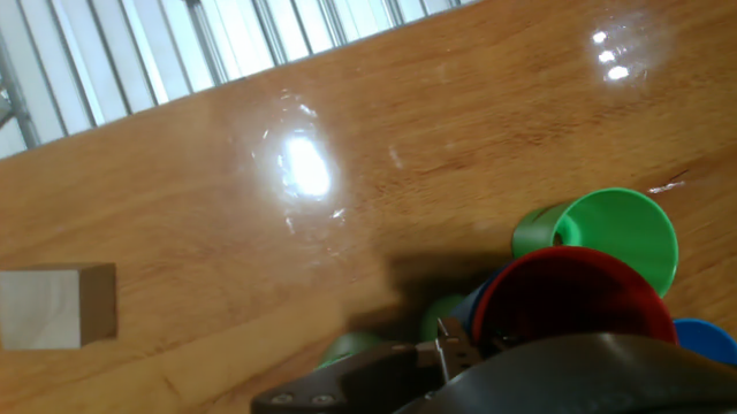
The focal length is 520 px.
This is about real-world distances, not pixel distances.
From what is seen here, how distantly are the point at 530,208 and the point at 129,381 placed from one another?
12.38 inches

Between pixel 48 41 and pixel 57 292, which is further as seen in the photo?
pixel 48 41

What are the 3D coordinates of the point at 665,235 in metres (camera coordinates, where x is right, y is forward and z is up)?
(0.169, 0.306, -0.015)

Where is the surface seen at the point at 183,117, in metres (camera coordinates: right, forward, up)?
(-0.137, 0.373, 0.065)

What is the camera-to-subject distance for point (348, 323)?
38.0 cm

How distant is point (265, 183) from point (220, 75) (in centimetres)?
8.4

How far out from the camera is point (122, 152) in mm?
370

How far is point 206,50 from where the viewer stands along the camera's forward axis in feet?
1.23

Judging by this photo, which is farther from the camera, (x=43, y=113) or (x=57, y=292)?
(x=43, y=113)

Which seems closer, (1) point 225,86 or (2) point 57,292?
(2) point 57,292

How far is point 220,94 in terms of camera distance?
375mm

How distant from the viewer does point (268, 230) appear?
1.234ft

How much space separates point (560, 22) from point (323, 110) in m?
0.19

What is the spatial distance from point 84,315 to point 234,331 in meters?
0.10

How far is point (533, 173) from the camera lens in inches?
15.36

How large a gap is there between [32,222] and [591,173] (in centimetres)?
40.4

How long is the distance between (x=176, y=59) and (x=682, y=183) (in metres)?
0.39

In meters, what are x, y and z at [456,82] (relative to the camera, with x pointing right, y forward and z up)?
(0.060, 0.386, 0.094)

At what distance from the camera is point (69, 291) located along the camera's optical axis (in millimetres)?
316

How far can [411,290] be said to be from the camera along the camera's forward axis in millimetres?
383

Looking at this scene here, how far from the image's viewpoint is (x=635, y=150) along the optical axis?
39.5 cm
